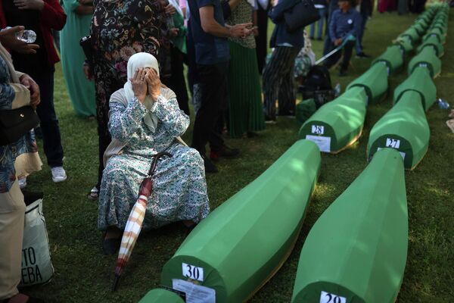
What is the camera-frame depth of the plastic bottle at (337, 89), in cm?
591.8
